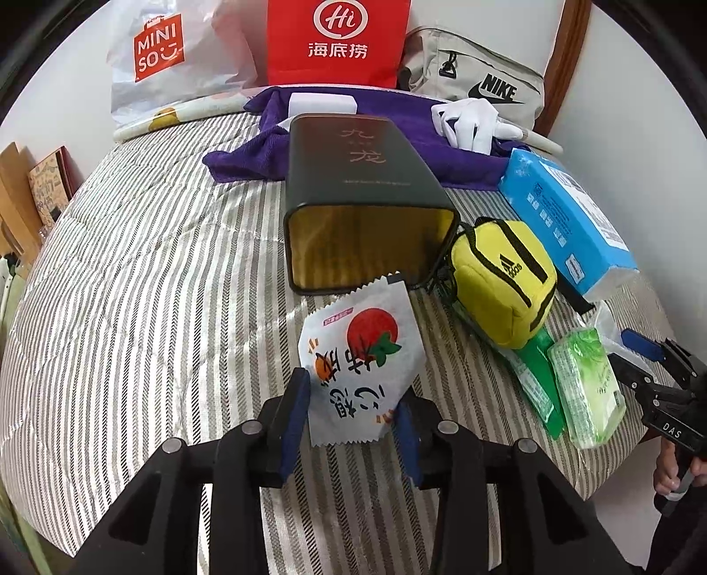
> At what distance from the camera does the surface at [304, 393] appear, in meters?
about 0.100 m
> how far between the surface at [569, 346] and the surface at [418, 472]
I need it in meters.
about 0.129 m
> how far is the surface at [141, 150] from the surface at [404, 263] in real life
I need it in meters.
about 0.381 m
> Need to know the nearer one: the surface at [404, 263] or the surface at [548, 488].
the surface at [548, 488]
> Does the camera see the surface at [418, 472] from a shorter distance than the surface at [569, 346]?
yes
